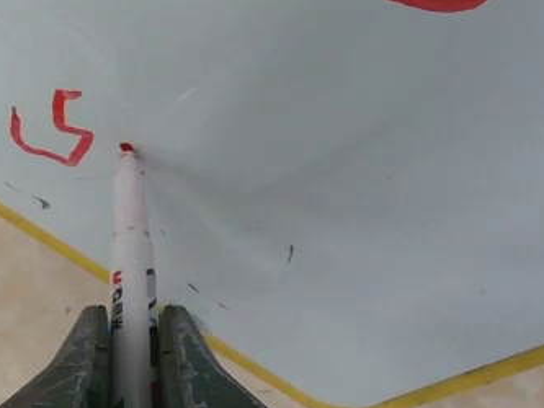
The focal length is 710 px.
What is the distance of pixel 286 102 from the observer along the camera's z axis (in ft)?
0.509

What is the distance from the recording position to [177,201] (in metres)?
0.190

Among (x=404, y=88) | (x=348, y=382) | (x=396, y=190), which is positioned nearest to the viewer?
(x=404, y=88)

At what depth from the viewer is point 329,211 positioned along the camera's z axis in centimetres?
17.7

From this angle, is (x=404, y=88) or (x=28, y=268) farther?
(x=28, y=268)

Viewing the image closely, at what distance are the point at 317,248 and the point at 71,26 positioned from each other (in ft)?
0.275

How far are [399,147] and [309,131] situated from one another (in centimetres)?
1.9

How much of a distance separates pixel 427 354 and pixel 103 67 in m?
0.122

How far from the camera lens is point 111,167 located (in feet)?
0.617

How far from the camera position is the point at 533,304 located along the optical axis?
181mm

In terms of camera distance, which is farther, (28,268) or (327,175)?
(28,268)

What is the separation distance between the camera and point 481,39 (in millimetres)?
132

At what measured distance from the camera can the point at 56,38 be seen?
159mm

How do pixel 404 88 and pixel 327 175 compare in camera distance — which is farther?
pixel 327 175

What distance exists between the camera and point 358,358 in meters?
0.223

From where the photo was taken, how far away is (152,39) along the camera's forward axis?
0.152m

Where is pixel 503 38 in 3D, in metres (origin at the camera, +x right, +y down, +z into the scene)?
(0.039, -0.029, 0.131)

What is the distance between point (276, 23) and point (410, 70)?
1.07 inches

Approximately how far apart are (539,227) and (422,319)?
4.7 cm

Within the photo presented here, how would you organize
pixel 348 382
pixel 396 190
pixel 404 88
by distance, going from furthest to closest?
pixel 348 382
pixel 396 190
pixel 404 88

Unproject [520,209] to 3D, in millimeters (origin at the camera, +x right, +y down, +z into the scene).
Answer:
(52, 1, 160)

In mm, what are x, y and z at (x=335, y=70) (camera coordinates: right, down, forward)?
(12, -26, 145)

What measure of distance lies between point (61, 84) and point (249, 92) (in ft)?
0.160
